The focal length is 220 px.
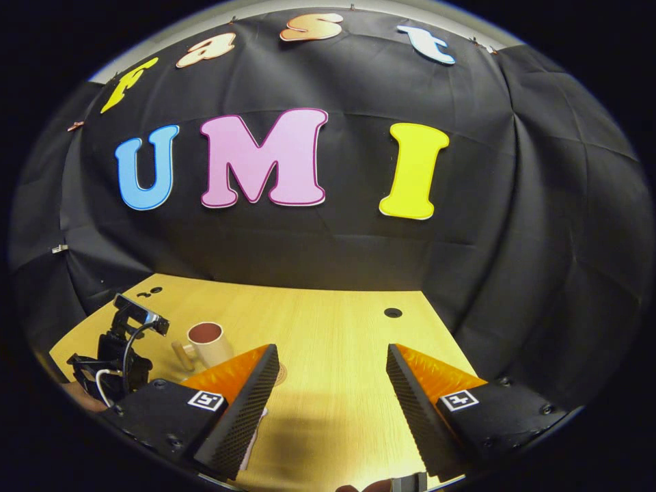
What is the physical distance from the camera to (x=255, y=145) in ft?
1.715

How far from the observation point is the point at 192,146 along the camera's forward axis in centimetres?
50.4

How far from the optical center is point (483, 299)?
0.591 meters

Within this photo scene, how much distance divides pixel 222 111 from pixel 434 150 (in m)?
0.618

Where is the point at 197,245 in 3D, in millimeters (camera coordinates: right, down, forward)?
(-441, -4, 650)

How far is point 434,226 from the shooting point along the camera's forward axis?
614mm

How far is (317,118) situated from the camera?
0.498 metres

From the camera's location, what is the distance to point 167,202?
0.578 meters

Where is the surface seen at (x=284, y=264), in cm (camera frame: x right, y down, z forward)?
(-13.6, 6.7, 67.8)

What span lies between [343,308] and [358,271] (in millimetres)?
151

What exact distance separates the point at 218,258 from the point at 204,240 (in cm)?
8.5

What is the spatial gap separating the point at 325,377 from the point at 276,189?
53.4cm

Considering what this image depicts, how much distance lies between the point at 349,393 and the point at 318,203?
1.709ft

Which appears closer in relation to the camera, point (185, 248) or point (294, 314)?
point (294, 314)

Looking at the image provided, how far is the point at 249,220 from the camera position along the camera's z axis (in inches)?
24.24

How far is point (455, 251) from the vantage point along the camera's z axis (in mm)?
645

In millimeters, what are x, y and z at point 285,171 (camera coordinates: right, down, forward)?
(-114, -232, 562)

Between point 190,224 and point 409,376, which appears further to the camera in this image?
point 190,224

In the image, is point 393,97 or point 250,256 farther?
point 250,256

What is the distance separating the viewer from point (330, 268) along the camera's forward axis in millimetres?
683

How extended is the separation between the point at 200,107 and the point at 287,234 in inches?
21.40

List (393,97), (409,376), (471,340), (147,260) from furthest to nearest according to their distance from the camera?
(147,260) → (471,340) → (393,97) → (409,376)

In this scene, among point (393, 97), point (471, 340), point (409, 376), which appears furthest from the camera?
point (471, 340)
